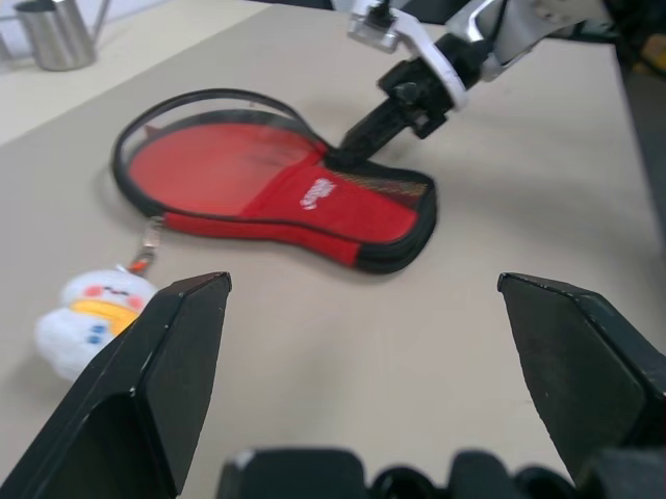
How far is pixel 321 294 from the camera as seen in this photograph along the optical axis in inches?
10.75

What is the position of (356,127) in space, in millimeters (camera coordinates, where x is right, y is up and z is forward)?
(20, 105, 345)

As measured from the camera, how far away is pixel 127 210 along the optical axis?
0.324 m

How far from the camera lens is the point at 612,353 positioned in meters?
0.064

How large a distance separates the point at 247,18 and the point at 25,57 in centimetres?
33.4

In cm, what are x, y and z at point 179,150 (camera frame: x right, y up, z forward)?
(-13.7, 9.2, 36.9)

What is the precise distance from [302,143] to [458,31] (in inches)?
6.23

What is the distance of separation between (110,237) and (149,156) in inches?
3.68

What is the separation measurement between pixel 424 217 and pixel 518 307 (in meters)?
0.207

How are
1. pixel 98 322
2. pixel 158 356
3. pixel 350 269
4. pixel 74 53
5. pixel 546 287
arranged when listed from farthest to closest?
pixel 74 53
pixel 350 269
pixel 98 322
pixel 546 287
pixel 158 356

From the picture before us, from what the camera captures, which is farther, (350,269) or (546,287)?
(350,269)

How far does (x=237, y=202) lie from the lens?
1.042 ft

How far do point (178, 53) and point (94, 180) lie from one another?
12.39 inches

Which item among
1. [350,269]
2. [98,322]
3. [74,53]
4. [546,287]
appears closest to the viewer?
[546,287]

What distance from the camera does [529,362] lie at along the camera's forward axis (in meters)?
0.089

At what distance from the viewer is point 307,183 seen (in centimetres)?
31.9

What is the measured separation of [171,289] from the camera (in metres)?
0.079

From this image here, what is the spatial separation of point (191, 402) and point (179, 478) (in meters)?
0.012

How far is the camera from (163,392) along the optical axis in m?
0.064

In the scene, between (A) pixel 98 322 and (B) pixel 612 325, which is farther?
(A) pixel 98 322

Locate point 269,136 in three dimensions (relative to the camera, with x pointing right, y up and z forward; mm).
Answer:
(-60, 110, 391)

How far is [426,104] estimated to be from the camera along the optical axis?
1.057 ft

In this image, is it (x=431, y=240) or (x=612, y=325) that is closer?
(x=612, y=325)
